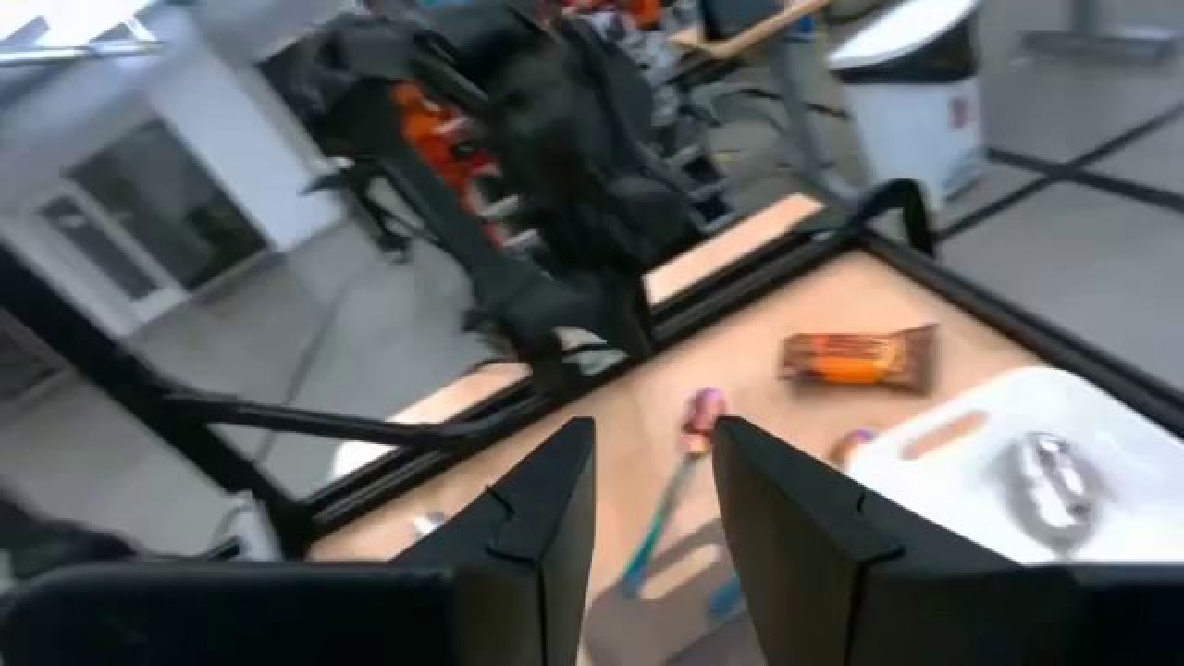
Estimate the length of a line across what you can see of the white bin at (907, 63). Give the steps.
Physical size ≈ 42.6 cm
Edge pixels: (850, 109), (979, 102)
Size in pixels = √((979 − 850)² + (109 − 102)²) = 129 px
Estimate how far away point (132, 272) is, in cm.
454.4
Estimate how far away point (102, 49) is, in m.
3.957
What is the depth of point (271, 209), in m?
4.666
